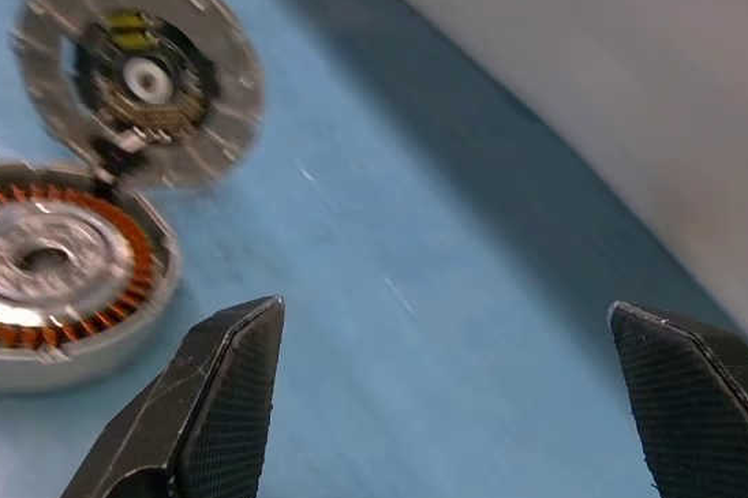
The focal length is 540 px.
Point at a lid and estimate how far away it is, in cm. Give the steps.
Position in the image: (130, 51)
Edges: (22, 70), (260, 70)
Size in the image = 260 - 22 = 238 px
True size ≈ 9.0 cm
Distance = focal length * true size / size in the image = 540 * 9.0 / 238 = 20.4 cm
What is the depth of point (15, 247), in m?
0.199
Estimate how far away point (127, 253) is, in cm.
21.8
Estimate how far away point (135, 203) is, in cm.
23.1
